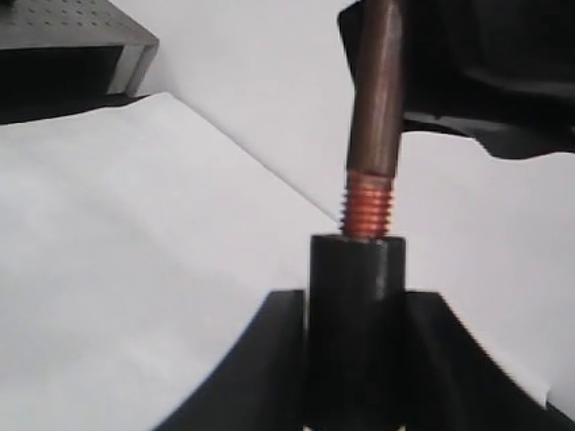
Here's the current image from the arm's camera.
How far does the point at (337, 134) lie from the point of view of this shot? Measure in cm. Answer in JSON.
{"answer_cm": 78.4}
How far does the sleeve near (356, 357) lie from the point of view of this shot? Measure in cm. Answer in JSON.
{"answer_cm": 11.0}
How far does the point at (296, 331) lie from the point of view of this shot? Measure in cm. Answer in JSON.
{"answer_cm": 10.2}
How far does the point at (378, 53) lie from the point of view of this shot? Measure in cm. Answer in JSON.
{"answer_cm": 11.8}
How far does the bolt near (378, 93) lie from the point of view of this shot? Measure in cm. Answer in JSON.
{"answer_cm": 11.7}
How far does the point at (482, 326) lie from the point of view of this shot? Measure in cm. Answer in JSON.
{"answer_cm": 77.0}
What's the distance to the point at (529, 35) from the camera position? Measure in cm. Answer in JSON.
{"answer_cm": 13.0}
